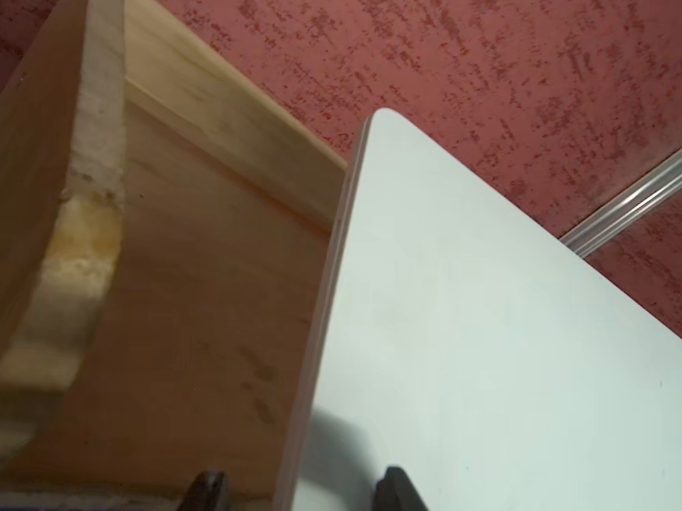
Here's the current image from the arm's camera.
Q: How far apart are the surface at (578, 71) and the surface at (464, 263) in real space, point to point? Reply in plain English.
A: My estimate is 20.2 inches.
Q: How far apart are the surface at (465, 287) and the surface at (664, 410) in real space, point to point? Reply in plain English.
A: My estimate is 5.1 inches.
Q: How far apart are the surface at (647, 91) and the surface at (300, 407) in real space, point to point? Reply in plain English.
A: My estimate is 27.9 inches.
